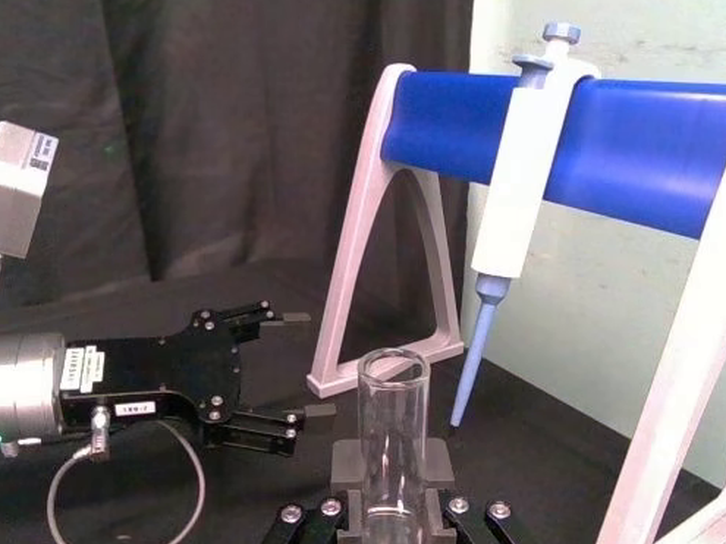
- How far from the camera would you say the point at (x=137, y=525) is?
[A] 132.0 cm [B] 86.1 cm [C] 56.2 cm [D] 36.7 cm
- D
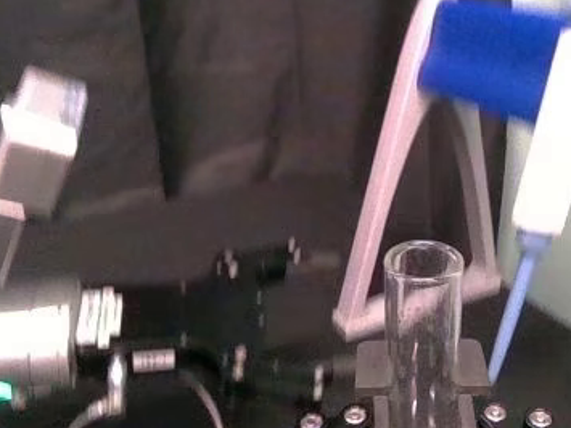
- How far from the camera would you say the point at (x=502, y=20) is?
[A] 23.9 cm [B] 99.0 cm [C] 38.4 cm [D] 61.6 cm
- C
